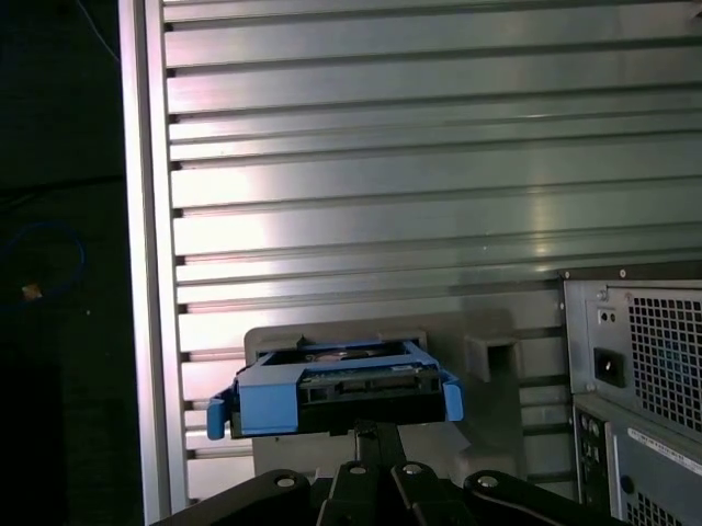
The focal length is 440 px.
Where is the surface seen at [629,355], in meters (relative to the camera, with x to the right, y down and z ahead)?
(0.189, 0.060, 0.293)

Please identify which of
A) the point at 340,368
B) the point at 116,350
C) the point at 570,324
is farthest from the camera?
the point at 116,350

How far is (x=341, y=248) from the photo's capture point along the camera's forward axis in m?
0.359

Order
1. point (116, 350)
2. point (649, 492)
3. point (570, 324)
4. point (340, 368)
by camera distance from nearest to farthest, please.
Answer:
point (340, 368) < point (649, 492) < point (570, 324) < point (116, 350)

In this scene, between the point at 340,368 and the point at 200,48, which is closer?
the point at 340,368

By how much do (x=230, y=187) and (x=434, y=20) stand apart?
223 millimetres

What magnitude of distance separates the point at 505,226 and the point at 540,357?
11.2 centimetres

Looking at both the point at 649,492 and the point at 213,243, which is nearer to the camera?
the point at 649,492

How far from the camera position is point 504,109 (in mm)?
362

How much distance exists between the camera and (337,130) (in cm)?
36.1

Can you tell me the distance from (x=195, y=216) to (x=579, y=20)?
0.364 meters

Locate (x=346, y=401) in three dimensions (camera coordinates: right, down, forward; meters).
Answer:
(-0.003, 0.062, 0.201)

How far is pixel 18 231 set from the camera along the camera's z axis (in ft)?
3.801

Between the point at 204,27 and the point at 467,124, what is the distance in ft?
0.777

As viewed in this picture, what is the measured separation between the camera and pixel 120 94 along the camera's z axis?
3.886 ft

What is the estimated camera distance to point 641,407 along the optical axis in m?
0.284

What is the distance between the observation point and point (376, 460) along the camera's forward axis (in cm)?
12.2

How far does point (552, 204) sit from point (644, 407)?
16.7cm

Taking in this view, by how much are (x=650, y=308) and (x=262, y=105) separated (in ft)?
1.053

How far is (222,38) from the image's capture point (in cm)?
36.2

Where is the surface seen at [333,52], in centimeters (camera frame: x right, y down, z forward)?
(-1.5, -18.2, 36.2)

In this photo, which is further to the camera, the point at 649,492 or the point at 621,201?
the point at 621,201

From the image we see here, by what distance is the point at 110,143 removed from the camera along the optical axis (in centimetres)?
117.3
